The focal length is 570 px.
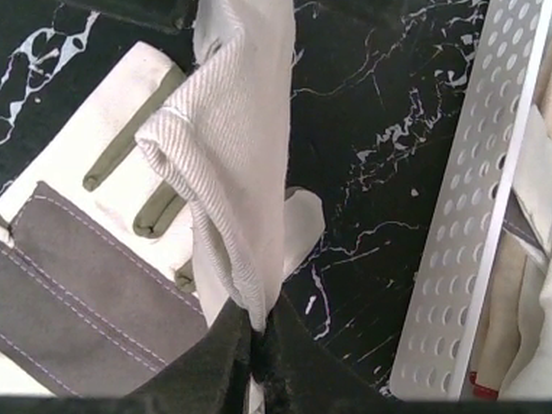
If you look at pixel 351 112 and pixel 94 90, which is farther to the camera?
pixel 351 112

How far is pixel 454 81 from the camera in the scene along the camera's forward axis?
34.6 centimetres

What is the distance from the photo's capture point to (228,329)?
4.30 inches

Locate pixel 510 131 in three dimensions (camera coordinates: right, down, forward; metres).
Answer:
(0.109, -0.035, 0.267)

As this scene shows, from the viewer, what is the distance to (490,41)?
330 millimetres

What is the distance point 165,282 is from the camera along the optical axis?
0.285m

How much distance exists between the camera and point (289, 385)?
8.2cm

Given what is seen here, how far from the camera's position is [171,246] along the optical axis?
288 millimetres

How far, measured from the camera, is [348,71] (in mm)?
334

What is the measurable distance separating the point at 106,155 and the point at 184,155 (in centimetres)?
19.0

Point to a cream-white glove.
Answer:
(242, 120)

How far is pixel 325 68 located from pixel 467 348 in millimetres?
177

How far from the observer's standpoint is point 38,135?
0.295 metres

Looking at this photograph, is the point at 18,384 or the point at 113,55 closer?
the point at 18,384

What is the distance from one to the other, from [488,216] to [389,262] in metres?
0.077

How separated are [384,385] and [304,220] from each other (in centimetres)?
10.2

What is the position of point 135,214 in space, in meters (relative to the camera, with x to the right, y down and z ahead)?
(-0.071, 0.004, 0.287)
